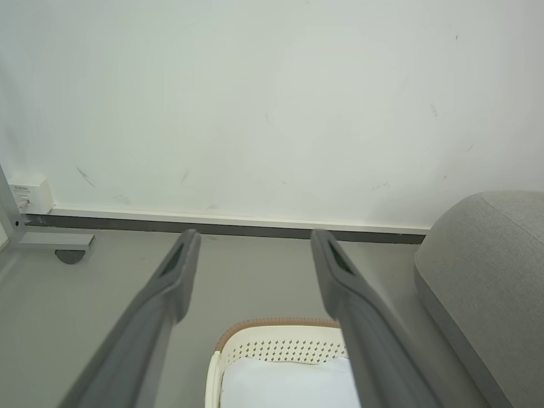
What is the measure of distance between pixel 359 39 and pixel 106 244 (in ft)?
2.683

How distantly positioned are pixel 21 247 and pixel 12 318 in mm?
175

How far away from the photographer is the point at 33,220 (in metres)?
0.705

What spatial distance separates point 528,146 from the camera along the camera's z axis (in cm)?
83.4

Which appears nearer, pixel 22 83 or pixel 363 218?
pixel 22 83

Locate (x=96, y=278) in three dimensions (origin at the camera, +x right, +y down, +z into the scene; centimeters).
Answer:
(-43.1, 18.3, 63.1)

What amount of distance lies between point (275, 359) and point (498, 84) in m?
0.843

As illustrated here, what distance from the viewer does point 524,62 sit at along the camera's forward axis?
2.301 ft

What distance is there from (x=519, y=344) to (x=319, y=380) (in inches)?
13.07

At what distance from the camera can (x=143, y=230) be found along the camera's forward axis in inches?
31.61

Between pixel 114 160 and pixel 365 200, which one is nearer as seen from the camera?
pixel 114 160

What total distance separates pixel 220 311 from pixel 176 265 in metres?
0.587

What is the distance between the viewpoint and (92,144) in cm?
65.8

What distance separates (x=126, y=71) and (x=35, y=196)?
40.9 cm

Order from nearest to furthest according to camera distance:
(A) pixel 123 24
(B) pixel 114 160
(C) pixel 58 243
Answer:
(A) pixel 123 24, (C) pixel 58 243, (B) pixel 114 160

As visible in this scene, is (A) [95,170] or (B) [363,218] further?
(B) [363,218]

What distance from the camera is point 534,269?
460mm

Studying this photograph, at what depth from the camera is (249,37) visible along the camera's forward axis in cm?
59.6

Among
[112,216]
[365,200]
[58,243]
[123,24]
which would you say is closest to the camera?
[123,24]

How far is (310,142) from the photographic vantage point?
2.426 ft

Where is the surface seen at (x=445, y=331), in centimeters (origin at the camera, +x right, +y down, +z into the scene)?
(38.7, 28.4, 62.1)

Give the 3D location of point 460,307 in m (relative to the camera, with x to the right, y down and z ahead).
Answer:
(0.381, 0.211, 0.569)

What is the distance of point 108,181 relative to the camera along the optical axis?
71.4 cm
